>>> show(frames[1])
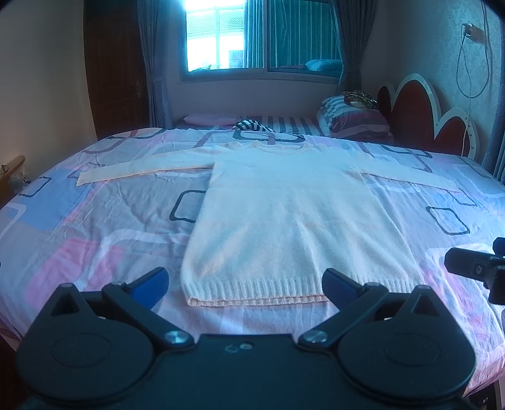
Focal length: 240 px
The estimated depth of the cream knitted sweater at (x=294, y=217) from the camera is 39.9cm.
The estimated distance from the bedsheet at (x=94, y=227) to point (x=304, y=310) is 37.9cm.
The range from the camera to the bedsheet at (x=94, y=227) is 36.8cm.
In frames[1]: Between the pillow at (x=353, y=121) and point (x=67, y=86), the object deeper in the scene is point (x=67, y=86).
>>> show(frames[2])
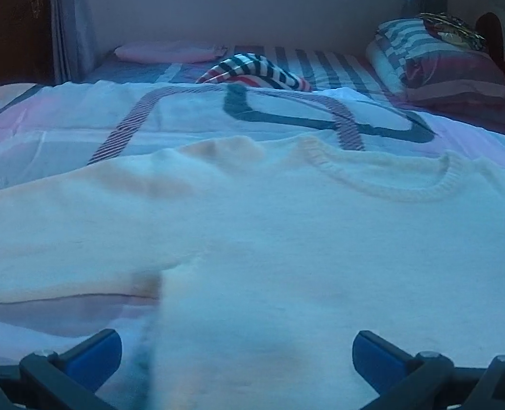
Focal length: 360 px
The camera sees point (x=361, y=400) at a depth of 13.9cm.
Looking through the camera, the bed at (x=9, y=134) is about 33.9cm away.
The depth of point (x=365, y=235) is 23.2cm.
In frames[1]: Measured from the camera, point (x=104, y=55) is 177.1cm away.
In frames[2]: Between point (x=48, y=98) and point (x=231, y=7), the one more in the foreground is point (x=48, y=98).
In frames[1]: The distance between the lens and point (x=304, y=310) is 25.3cm.
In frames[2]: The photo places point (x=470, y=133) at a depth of 40.6cm.
